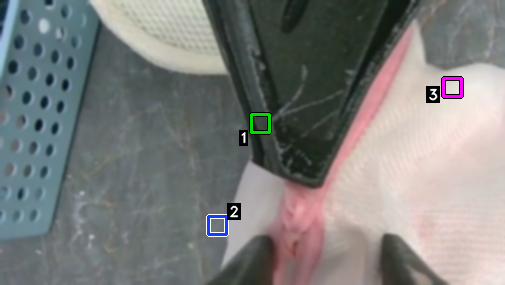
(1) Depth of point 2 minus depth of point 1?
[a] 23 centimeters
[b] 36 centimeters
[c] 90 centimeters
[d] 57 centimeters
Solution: a
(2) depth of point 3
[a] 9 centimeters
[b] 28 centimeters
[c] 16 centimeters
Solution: c
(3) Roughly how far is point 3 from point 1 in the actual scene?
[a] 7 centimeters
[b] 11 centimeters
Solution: a
